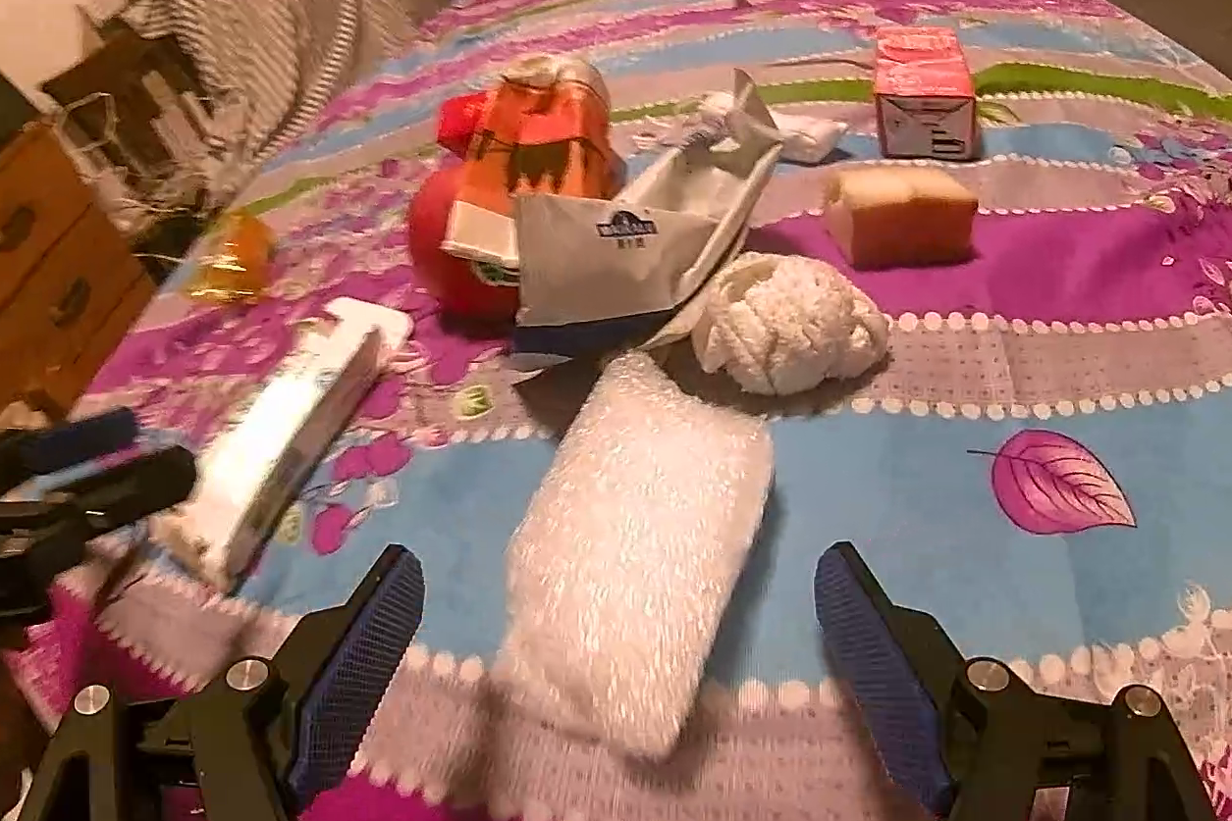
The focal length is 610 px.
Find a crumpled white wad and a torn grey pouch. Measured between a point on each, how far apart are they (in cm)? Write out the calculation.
Crumpled white wad: pixel (781, 326), depth ~ 14.6 cm
Torn grey pouch: pixel (631, 262), depth ~ 15.8 cm
Difference across the image ~ 4.1 cm
Depth difference = 15.8 - 14.6 = 1.2 cm
Total distance = sqrt(difference across the image**2 + depth difference**2) = sqrt(4.1**2 + 1.2**2) = 4.3 cm
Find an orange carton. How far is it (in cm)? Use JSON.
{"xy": [539, 151], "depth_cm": 19.2}
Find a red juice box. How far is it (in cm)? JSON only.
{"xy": [922, 102], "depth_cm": 22.7}
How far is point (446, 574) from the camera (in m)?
0.15
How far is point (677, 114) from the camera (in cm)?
33.1
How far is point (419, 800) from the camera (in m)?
0.11
